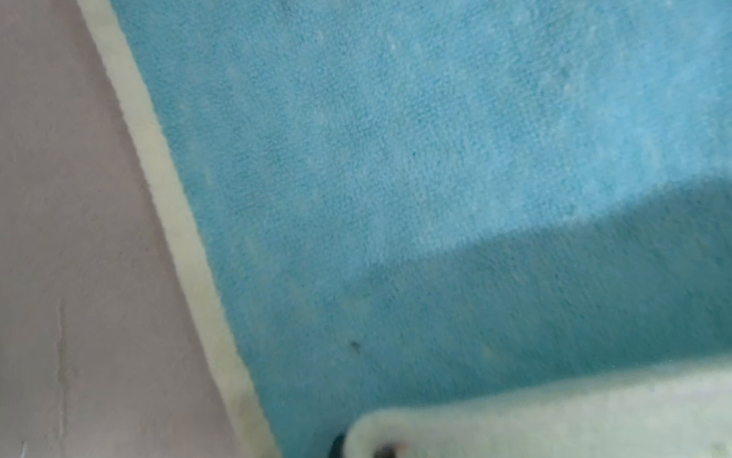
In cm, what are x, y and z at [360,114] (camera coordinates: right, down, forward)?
(-0.2, -2.6, 10.8)

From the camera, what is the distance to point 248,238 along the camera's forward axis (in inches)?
4.56

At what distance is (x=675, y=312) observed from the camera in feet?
0.352

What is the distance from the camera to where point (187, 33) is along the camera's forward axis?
11.1 centimetres

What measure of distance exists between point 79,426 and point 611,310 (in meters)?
0.145

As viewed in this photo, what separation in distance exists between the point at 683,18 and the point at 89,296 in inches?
6.55

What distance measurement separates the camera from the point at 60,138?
129mm

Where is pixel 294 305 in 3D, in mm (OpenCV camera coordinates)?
(-18, 17, 117)

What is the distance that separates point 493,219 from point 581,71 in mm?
38

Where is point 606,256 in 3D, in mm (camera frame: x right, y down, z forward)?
(54, 5, 106)

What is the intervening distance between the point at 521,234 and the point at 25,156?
0.139m

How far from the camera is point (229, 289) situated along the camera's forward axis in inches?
4.66

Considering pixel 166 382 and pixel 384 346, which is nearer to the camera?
pixel 384 346

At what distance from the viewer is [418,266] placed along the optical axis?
0.366 feet

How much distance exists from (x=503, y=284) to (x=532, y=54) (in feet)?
0.166

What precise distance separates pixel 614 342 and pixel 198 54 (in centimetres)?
11.9

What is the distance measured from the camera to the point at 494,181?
10.6 cm

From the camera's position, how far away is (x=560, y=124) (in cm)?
10.3

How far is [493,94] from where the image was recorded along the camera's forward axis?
10.4 centimetres
